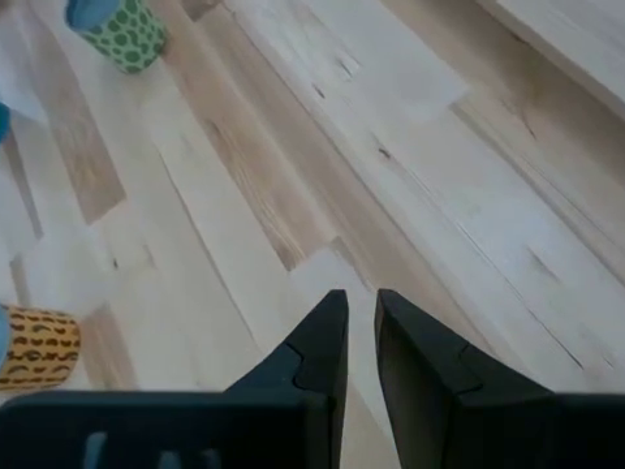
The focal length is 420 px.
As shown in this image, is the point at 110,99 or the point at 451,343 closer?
the point at 451,343

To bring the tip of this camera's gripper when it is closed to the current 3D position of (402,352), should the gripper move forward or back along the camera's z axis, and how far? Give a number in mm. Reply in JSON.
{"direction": "back", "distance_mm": 28}

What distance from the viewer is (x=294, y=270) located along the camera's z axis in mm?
295

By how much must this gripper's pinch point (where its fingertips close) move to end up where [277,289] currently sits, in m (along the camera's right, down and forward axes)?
(-0.036, 0.019, 0.186)

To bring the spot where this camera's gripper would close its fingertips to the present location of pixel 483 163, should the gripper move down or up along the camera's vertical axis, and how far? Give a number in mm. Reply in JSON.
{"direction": "up", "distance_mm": 65}

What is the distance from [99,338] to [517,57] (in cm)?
37.1

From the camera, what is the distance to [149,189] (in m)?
0.36

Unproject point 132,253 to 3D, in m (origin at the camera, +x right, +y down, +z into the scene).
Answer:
(-0.148, 0.016, 0.350)

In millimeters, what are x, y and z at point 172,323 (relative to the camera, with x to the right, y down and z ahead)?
(-104, 66, 317)

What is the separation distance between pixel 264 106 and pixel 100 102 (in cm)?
18.6

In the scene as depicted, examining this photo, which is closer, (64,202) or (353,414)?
(353,414)

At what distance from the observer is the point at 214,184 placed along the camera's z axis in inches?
13.43

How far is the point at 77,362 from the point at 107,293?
58mm

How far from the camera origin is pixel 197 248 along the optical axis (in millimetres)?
328

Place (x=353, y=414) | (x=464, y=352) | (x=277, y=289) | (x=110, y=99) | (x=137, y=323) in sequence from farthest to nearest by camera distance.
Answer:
1. (x=110, y=99)
2. (x=137, y=323)
3. (x=277, y=289)
4. (x=353, y=414)
5. (x=464, y=352)

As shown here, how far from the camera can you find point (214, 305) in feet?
1.01

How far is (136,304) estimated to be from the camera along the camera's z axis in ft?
1.09

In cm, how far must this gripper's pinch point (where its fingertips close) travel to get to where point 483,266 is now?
17.0

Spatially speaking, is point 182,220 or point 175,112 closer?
point 182,220

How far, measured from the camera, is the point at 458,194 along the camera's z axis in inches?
10.65

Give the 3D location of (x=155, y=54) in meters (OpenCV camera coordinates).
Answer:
(-0.150, -0.173, 0.408)

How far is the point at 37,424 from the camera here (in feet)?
0.11

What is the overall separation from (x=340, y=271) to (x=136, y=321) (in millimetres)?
167

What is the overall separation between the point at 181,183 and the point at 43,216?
0.500 ft

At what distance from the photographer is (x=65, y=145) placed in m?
0.42

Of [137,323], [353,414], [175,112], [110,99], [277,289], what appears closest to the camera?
[353,414]

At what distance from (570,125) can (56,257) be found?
0.41 meters
